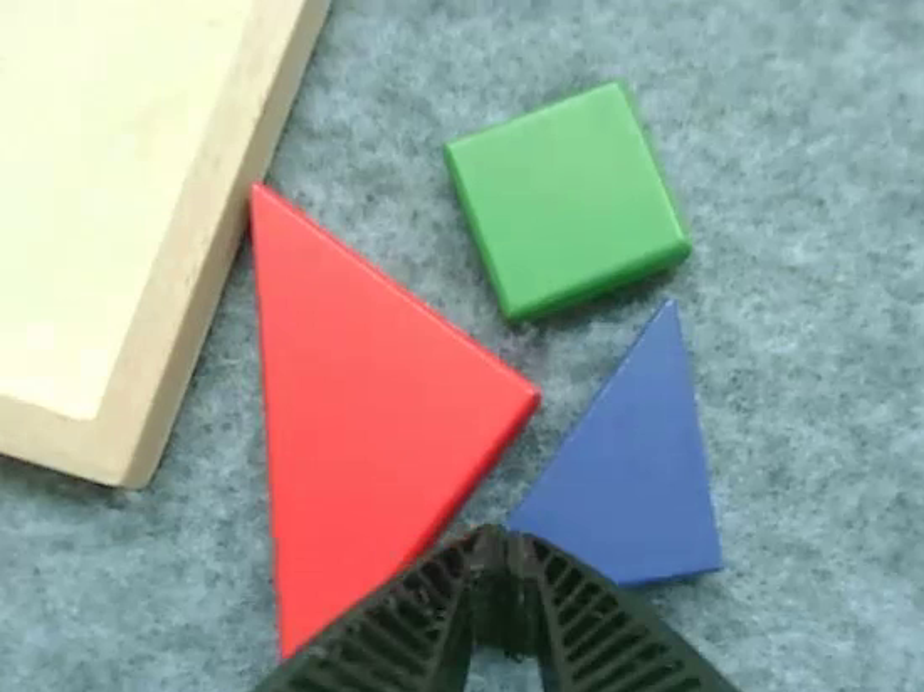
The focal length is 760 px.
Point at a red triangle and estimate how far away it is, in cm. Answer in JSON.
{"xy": [390, 412], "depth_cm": 13.0}
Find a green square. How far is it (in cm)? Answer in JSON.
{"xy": [568, 209], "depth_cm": 13.3}
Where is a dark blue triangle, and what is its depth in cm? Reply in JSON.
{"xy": [622, 496], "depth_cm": 12.5}
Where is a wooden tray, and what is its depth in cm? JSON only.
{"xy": [147, 108], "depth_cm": 14.8}
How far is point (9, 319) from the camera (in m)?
0.144
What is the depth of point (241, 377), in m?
0.142
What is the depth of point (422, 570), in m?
0.108
